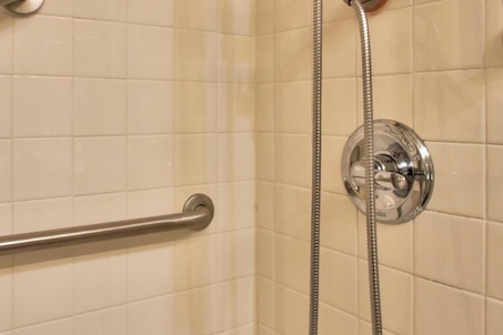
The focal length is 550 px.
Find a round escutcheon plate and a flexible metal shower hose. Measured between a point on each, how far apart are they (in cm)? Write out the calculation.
Round escutcheon plate: at (390, 171), depth ≈ 70.9 cm
Flexible metal shower hose: at (370, 230), depth ≈ 67.9 cm
Offset across the image ≈ 7.8 cm
Depth offset = 70.9 - 67.9 = 3.0 cm
Total distance = √(offset across the image² + depth offset²) = √(7.8² + 3.0²) = 8.4 cm
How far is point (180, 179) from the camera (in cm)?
86.6
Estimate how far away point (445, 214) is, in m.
0.667
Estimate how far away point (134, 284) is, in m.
0.824
